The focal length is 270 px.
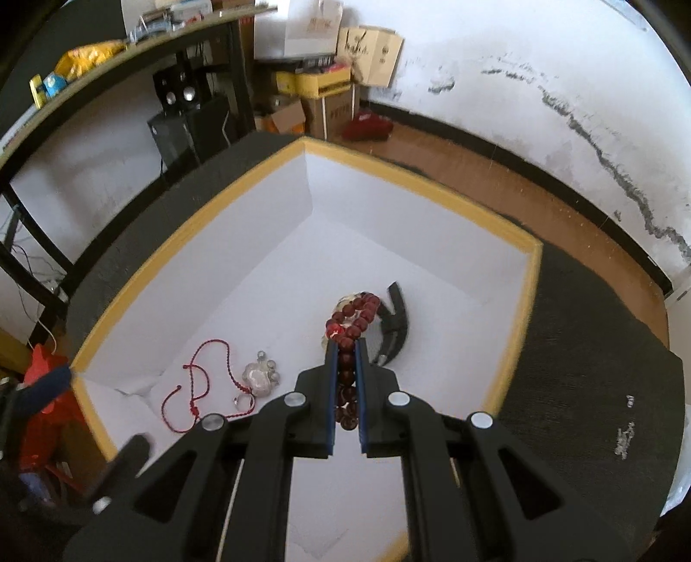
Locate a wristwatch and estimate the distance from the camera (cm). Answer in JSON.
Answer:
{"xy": [391, 329], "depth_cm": 22.0}

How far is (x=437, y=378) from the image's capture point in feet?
0.718

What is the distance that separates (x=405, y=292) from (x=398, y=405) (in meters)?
0.196

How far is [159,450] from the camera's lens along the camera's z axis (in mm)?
169

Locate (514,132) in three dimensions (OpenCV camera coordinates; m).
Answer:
(0.863, -0.775, 1.002)

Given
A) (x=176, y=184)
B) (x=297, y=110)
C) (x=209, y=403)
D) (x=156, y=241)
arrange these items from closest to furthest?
(x=209, y=403) → (x=156, y=241) → (x=176, y=184) → (x=297, y=110)

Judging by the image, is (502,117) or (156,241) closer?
(156,241)

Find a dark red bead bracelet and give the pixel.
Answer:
(351, 342)

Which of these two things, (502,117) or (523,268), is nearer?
(523,268)

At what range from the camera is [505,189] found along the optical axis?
1.074 m

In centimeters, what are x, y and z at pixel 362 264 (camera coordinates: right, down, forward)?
(1.7, -1.9, 28.0)

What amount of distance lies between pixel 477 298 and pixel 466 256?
0.057m

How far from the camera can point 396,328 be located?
217 mm

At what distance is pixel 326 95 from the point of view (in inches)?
37.76

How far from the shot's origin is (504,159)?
1.144 m

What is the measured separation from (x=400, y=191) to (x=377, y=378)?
0.568ft

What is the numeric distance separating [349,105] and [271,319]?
1.310m

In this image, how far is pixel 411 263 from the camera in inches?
11.01

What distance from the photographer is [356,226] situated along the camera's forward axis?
0.290 metres
